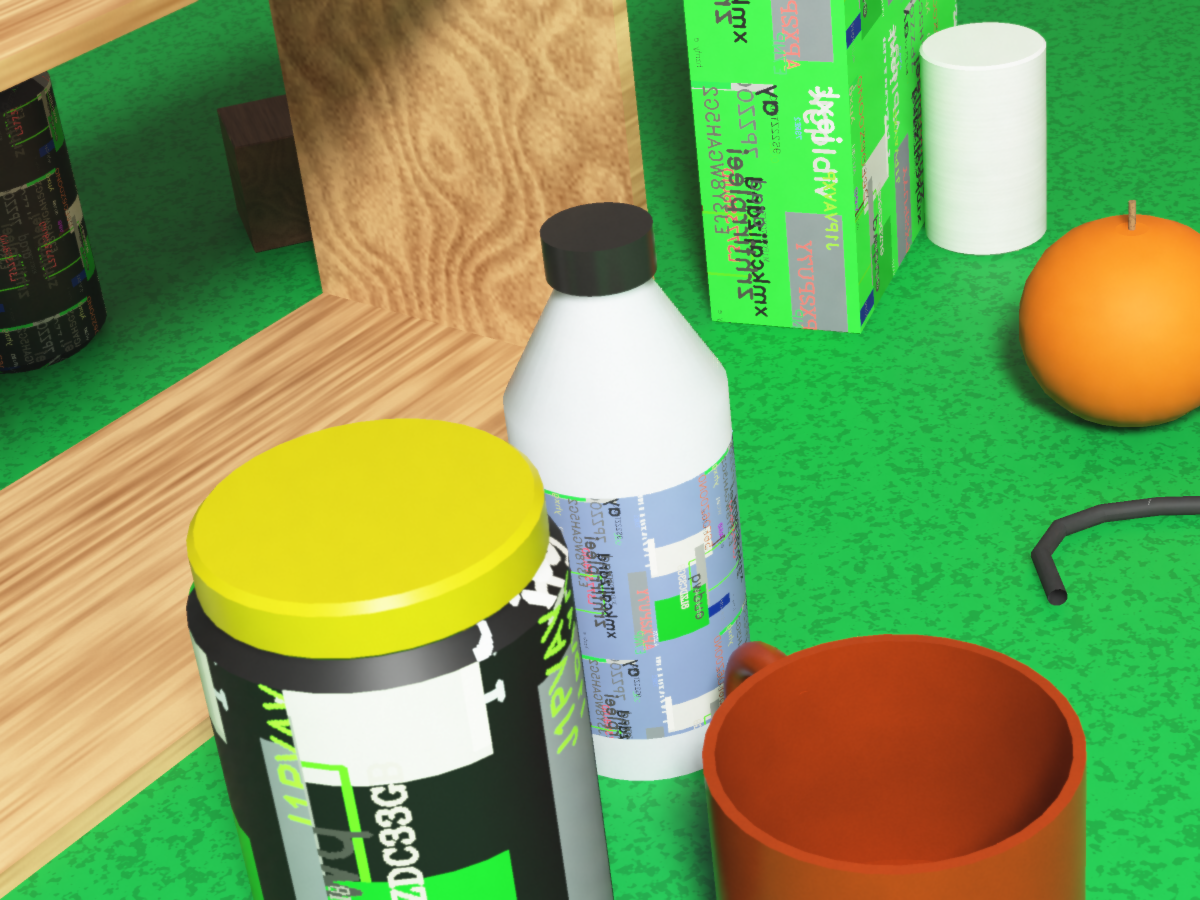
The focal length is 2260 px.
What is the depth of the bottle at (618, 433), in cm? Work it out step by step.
Physical span ≈ 16.7 cm
Edges: (597, 203), (651, 780)
Span in pixels = √((651 − 597)² + (780 − 203)²) = 580 px
Distance from the camera = focal length × physical span ÷ span in pixels = 2260 × 16.7 ÷ 580 = 65.1 cm
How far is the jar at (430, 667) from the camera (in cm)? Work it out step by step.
Physical span ≈ 8.7 cm
Edges: (205, 698), (580, 648)
Span in pixels = √((580 − 205)² + (698 − 648)²) = 378 px
Distance from the camera = focal length × physical span ÷ span in pixels = 2260 × 8.7 ÷ 378 = 52.0 cm
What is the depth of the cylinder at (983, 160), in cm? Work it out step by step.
Physical span ≈ 9.2 cm
Edges: (982, 23), (984, 255)
Span in pixels = √((984 − 982)² + (255 − 23)²) = 232 px
Distance from the camera = focal length × physical span ÷ span in pixels = 2260 × 9.2 ÷ 232 = 89.6 cm
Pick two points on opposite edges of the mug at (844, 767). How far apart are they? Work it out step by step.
Physical span ≈ 8.8 cm
Edges: (703, 767), (1086, 767)
Span in pixels = 1086 − 703 = 383 px
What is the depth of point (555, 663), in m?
0.517
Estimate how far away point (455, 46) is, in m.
0.816
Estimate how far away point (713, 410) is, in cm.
60.4
